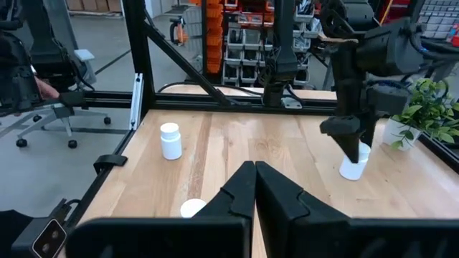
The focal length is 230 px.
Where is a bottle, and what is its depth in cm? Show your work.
Pixel: (171, 139)
Edge pixels: (169, 122), (172, 159)
Apparent size = sqrt((172 - 169)**2 + (159 - 122)**2) = 37 px
Physical size ~ 7.6 cm
Depth = focal length * physical size / apparent size = 230 * 7.6 / 37 = 47.2 cm
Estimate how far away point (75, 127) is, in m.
1.997
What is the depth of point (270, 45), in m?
2.018
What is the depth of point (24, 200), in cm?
134.3
